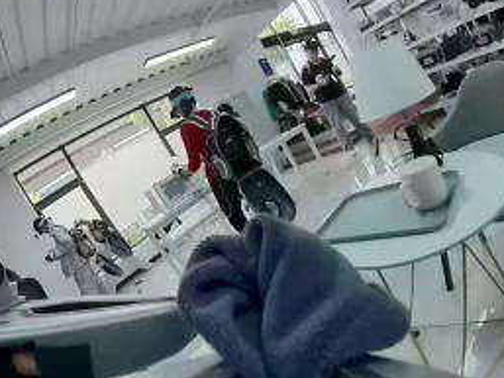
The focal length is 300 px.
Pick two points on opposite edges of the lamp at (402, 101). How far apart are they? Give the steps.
Physical size ~ 17.2 cm
Opposite edges: (358, 103), (429, 101)
Size in pixels = sqrt((429 - 358)**2 + (103 - 101)**2) = 71 px
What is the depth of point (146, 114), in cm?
463.2
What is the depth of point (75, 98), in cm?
374.1
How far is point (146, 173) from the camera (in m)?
4.72
